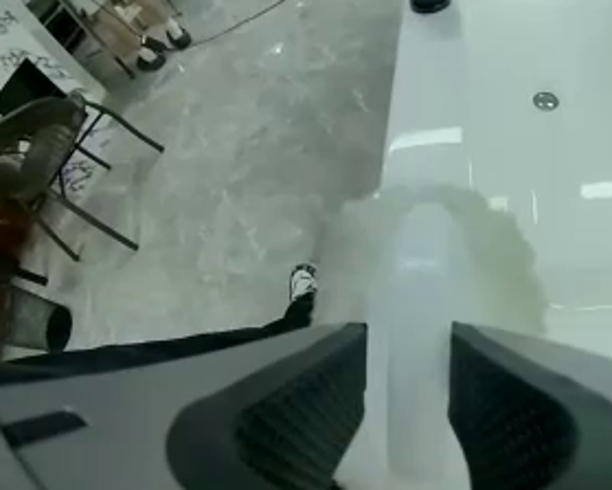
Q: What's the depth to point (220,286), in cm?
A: It's 101.4 cm away.
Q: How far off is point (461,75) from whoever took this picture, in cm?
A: It's roughly 21.0 cm from the lens.
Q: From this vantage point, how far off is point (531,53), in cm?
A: It's about 64.8 cm away.
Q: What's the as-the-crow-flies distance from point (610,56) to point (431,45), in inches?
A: Roughly 30.6 in in a straight line.
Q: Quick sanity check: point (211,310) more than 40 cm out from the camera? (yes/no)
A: Yes.
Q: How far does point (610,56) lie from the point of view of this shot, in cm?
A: That's 53.3 cm.
